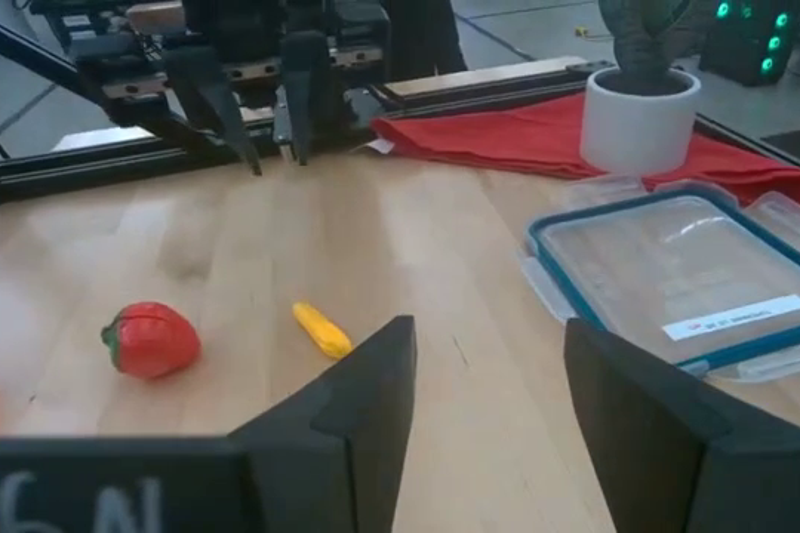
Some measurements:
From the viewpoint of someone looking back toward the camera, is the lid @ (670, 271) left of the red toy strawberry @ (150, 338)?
Yes
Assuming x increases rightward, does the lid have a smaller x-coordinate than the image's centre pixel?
No
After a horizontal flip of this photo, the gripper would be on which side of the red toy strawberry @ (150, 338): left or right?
Left
